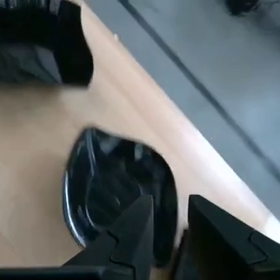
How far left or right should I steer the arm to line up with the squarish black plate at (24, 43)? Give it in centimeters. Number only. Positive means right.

-10

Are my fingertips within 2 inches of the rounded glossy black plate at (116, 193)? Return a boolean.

False

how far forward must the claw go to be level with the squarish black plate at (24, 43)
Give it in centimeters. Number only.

12

